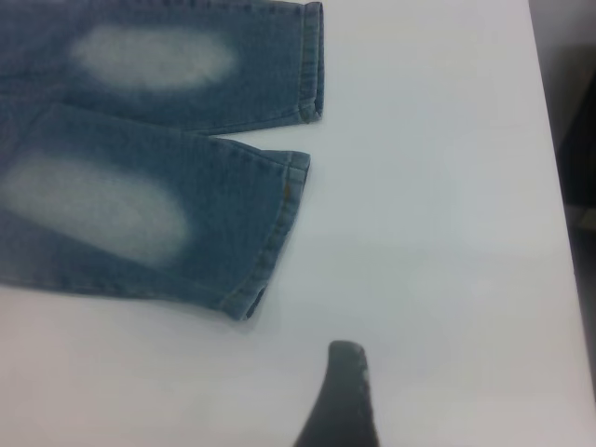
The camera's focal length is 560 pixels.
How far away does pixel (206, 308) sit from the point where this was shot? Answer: 43 cm.
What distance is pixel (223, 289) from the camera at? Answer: 44 cm.
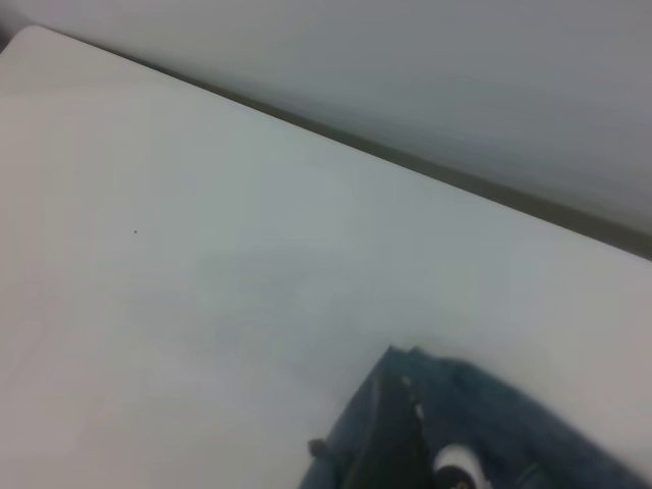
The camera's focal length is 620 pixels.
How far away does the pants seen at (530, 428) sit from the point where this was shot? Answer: 47 cm.
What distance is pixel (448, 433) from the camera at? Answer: 49 cm.
